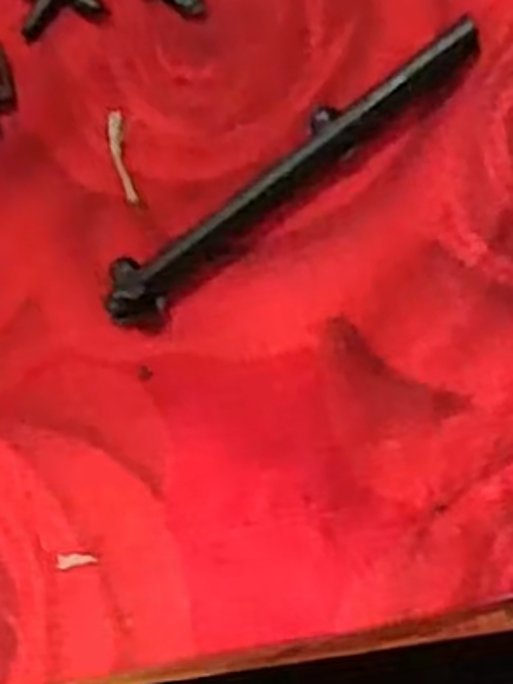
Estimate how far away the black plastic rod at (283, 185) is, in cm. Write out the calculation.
Opposite edges: (109, 315), (473, 18)
Actual size ≈ 8.3 cm
Apparent size = √((473 - 109)² + (315 - 18)²) = 470 px
Focal length ≈ 1200 px
Distance = focal length × actual size / apparent size = 1200 × 8.3 / 470 = 21.2 cm
